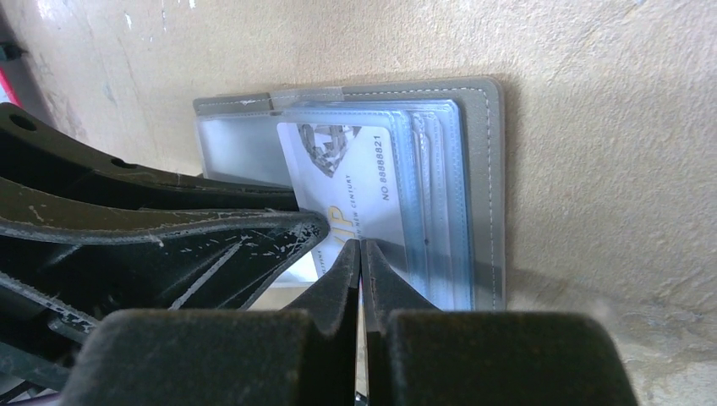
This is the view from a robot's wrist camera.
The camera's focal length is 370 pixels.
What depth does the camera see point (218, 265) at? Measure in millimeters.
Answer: Roughly 142 millimeters.
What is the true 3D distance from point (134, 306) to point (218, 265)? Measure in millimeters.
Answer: Around 33 millimeters.
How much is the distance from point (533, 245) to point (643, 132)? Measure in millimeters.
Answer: About 46 millimeters.
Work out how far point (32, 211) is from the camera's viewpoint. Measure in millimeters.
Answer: Close to 103 millimeters.
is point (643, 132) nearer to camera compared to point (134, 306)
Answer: Yes.
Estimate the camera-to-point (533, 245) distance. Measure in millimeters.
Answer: It's about 122 millimeters away.
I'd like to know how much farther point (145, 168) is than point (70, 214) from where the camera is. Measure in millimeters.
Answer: Estimated 39 millimeters.
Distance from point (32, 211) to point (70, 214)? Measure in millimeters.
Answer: About 9 millimeters, straight-line.
